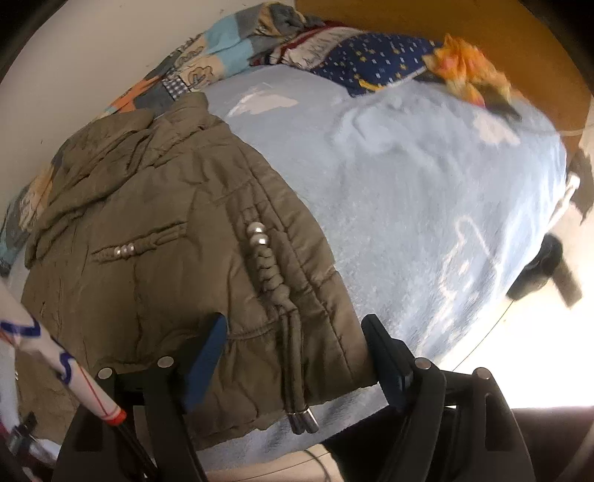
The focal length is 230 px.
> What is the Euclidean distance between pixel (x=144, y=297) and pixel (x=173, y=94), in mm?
689 mm
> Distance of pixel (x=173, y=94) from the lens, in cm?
49.7 cm
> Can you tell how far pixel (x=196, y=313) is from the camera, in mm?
122 mm
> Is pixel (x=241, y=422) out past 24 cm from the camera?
no
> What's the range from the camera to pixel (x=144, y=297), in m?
0.137 m
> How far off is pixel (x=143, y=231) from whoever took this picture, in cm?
16.2 cm
